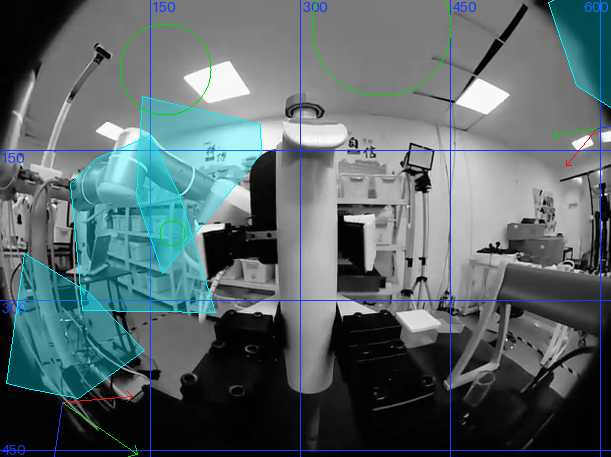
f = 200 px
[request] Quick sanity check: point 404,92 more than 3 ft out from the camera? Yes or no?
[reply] yes
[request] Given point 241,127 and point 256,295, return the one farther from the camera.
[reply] point 241,127
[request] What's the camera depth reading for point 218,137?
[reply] 8.4 ft
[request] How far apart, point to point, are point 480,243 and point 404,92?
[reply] 7.4 ft
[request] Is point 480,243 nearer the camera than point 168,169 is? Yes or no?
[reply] no
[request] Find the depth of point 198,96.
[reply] 6.0 ft
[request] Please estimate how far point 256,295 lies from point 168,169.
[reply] 6.1 ft
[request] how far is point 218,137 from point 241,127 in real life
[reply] 1.3 ft
